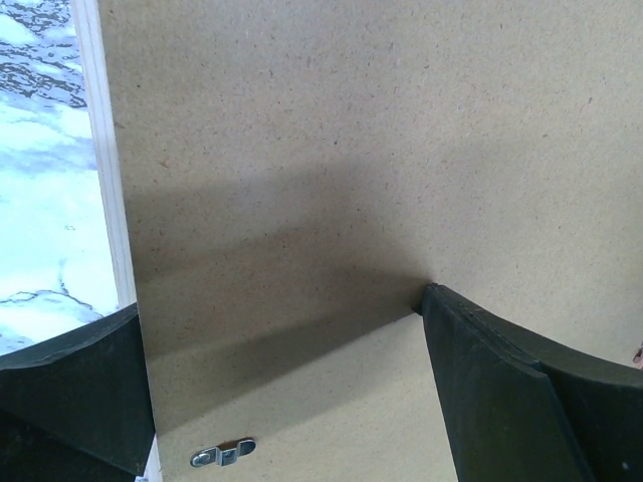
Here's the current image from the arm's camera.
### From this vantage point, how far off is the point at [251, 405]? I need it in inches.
Approximately 5.2 in.

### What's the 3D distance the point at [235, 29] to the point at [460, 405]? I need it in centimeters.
Just about 11.2 cm.

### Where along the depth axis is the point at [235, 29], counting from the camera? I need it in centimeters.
The depth is 8.8 cm.

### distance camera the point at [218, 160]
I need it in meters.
It's roughly 0.097 m from the lens.

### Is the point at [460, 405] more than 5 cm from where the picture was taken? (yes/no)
yes

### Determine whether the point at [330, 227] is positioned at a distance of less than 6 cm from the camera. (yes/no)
no

